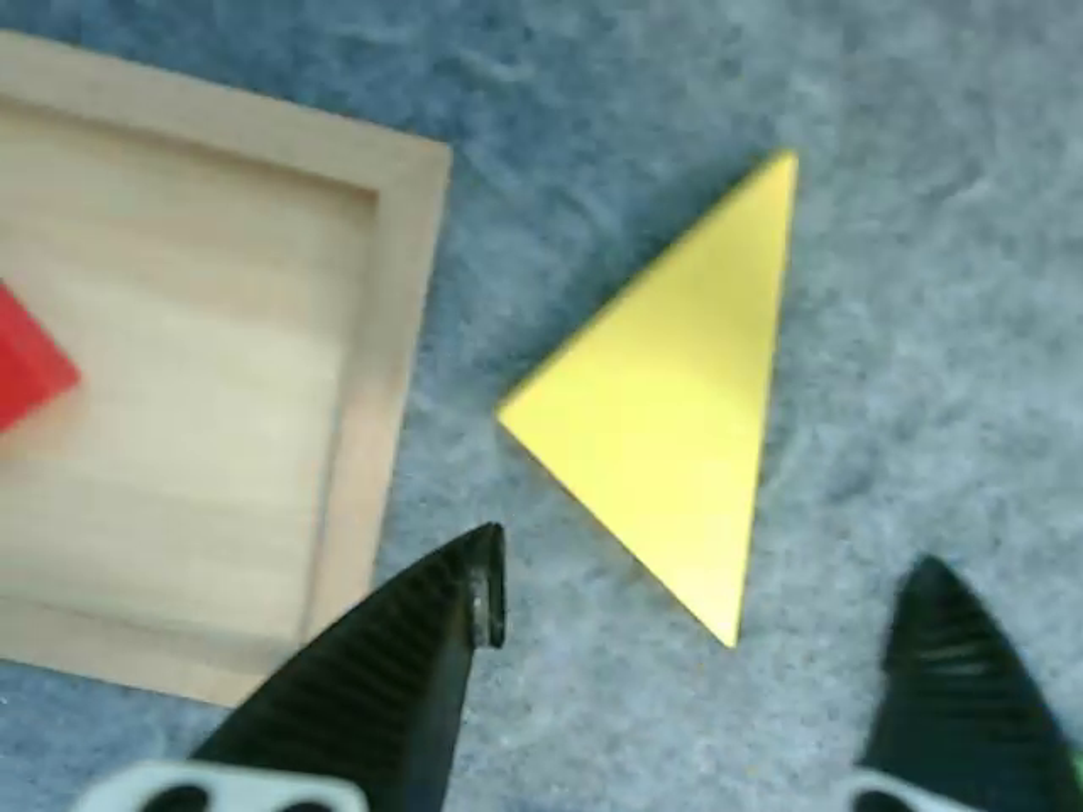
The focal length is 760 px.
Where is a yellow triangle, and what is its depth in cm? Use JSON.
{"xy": [645, 415], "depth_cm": 14.1}
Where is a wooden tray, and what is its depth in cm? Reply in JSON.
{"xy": [220, 246], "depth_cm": 13.7}
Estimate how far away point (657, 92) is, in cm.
13.1
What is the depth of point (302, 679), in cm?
8.7
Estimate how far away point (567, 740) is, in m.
0.174
